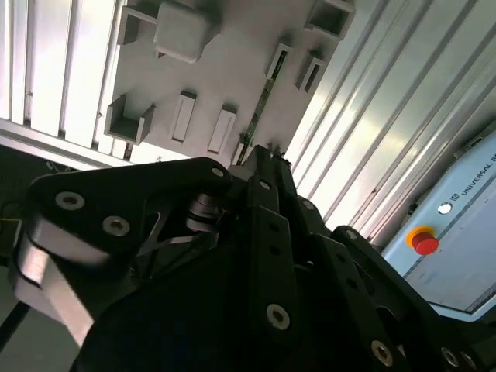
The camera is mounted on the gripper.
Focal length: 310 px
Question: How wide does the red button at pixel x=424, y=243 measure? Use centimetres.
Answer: 3.0 cm

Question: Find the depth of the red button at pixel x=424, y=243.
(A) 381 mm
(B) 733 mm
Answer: A

